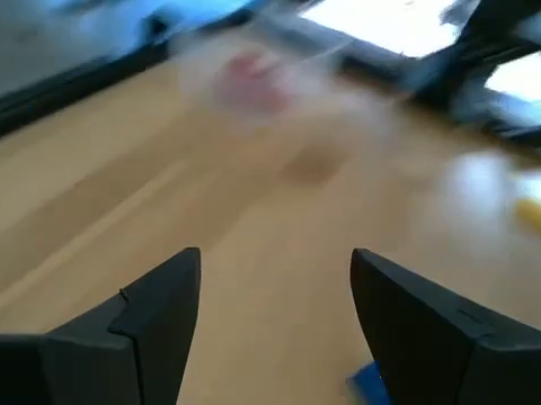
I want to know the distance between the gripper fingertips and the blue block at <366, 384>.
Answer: Something like 216 mm.
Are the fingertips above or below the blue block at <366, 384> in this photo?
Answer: In the photo, the fingertips are above the blue block at <366, 384>.
